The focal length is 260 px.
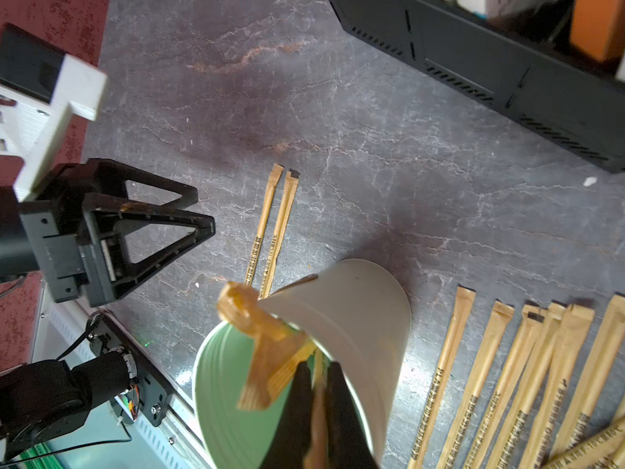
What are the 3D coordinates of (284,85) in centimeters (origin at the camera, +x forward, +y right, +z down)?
(29.4, -3.1, -15.6)

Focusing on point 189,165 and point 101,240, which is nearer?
point 101,240

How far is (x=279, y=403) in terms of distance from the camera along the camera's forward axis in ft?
0.62

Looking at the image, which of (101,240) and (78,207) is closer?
(101,240)

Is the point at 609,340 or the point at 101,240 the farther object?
the point at 609,340

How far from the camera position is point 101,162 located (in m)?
0.23

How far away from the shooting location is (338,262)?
25.8cm

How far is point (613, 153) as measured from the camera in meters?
0.16

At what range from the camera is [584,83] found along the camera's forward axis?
4.91 inches

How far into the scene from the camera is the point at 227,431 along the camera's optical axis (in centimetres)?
16.2

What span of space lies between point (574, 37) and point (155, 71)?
461 millimetres

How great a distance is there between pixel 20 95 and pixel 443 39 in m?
0.26

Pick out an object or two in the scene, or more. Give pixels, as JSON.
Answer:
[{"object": "mint-green cup", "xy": [357, 309]}]

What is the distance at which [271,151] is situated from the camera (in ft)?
1.01

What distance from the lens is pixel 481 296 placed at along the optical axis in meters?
0.22

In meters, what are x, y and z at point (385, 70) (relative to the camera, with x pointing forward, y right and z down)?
(0.245, 0.070, -0.145)

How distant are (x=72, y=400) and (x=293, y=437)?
43.0 centimetres

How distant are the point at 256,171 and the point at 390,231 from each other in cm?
17.0
